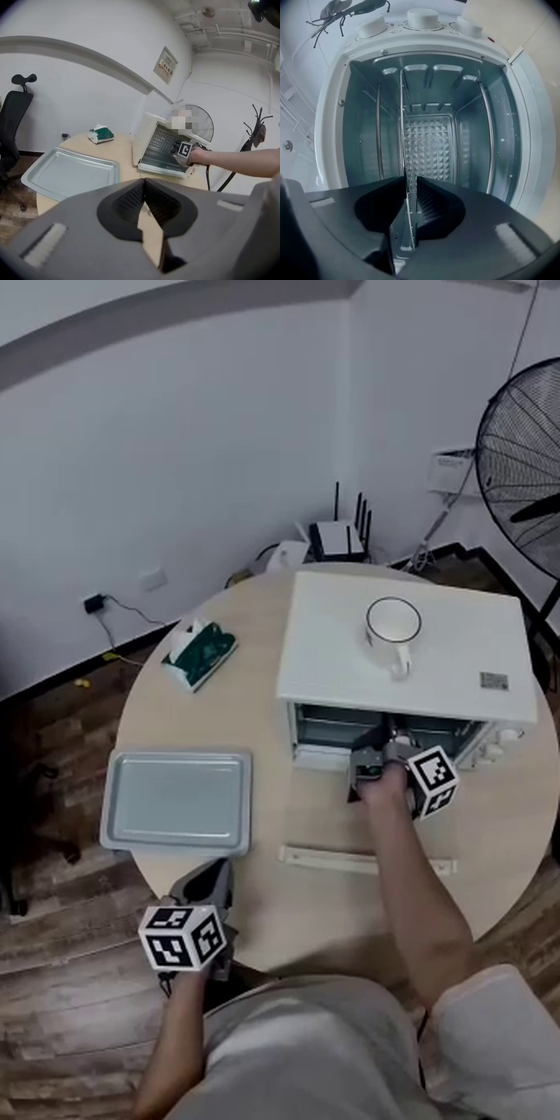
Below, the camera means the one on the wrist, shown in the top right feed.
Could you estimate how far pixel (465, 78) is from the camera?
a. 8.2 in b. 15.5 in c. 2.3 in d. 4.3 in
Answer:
d
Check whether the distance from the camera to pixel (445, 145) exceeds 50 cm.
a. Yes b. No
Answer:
b
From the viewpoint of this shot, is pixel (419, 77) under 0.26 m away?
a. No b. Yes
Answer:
b
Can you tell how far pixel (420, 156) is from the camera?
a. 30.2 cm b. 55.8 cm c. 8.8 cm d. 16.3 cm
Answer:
a
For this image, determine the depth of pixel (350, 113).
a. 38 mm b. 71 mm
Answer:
b
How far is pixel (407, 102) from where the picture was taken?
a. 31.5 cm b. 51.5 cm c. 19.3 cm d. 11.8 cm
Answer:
c
